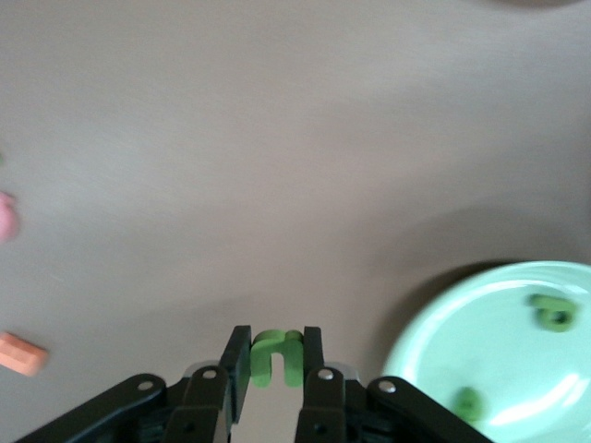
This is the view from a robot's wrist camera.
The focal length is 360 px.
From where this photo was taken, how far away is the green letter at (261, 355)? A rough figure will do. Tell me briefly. The green letter at (261, 355) appears at a camera distance of 15 cm.
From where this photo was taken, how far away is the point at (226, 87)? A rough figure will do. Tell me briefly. The point at (226, 87) appears at a camera distance of 22 cm.
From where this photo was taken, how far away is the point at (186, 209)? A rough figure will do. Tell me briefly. The point at (186, 209) appears at a camera distance of 24 cm.
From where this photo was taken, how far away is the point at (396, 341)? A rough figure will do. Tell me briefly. The point at (396, 341) appears at a camera distance of 27 cm.
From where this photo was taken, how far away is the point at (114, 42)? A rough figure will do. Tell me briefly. The point at (114, 42) appears at a camera distance of 22 cm.
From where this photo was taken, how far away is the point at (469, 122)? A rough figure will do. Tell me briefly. The point at (469, 122) appears at a camera distance of 23 cm.
